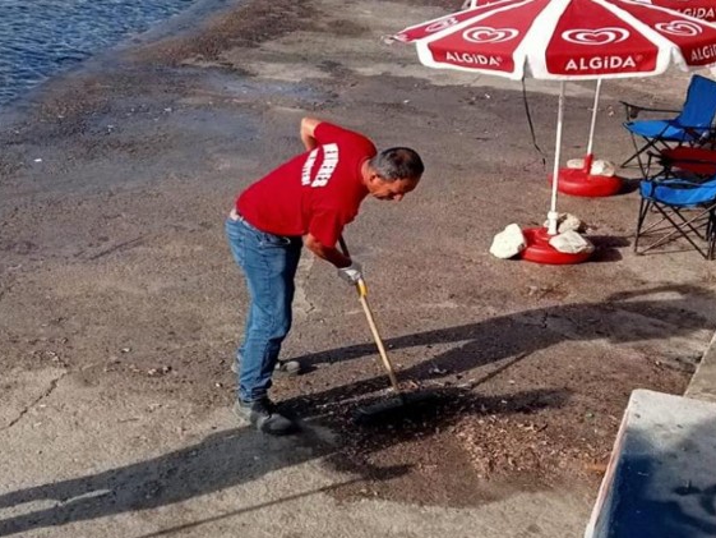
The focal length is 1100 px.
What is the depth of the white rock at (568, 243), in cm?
907.8
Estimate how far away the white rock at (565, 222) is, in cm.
953.1
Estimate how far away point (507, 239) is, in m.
9.207
